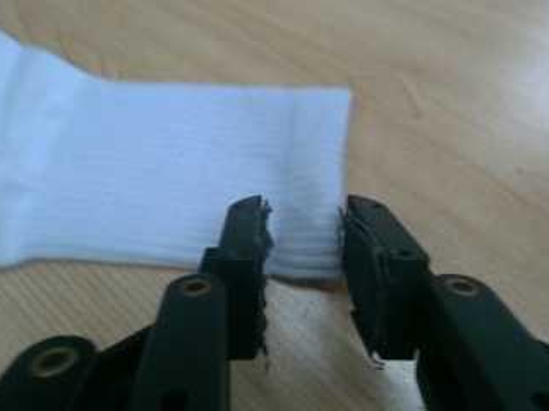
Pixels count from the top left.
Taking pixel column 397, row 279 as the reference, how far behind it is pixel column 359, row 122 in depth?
About 0.065 m.
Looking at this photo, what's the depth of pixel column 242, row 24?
About 0.160 m.
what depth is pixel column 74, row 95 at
About 0.142 m.
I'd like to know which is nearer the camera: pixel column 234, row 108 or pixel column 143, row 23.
Pixel column 234, row 108.
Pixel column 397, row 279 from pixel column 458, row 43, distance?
About 0.126 m.
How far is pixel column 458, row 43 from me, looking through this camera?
About 0.154 m.
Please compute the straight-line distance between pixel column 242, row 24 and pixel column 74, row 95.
About 0.075 m.
